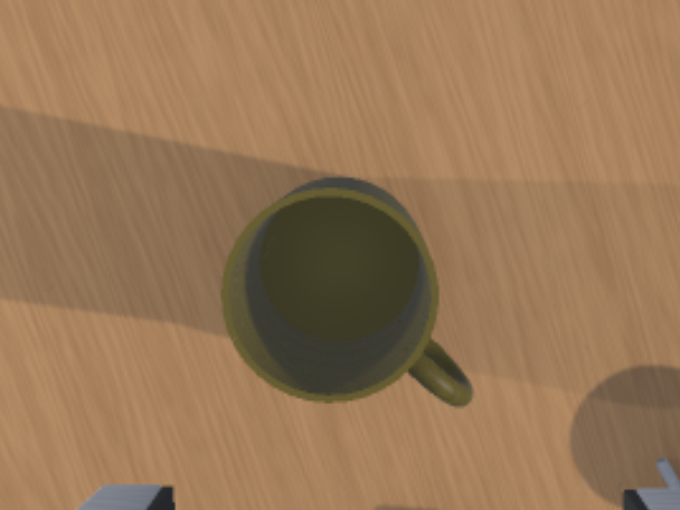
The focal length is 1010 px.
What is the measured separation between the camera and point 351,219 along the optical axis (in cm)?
47.7

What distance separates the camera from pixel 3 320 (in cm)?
49.2

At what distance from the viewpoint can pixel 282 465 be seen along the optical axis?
0.496 meters

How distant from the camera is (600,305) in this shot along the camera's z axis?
0.482m

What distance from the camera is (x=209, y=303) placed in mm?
488

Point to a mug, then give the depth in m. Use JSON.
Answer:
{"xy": [338, 298], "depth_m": 0.481}

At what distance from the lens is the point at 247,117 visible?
47.7cm

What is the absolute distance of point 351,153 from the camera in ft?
1.565

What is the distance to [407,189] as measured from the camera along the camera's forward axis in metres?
0.478
